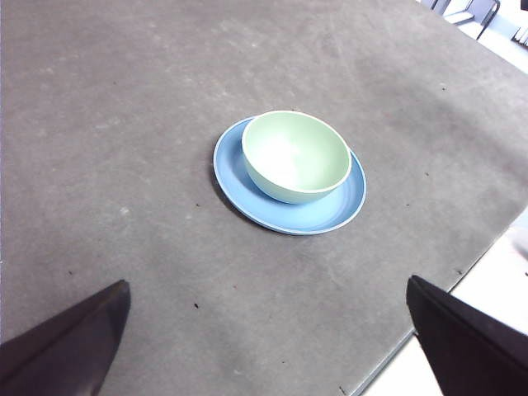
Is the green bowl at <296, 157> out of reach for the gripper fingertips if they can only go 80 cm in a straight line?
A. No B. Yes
A. No
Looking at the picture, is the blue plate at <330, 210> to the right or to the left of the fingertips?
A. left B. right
B. right
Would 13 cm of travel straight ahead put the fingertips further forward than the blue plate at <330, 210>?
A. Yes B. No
B. No
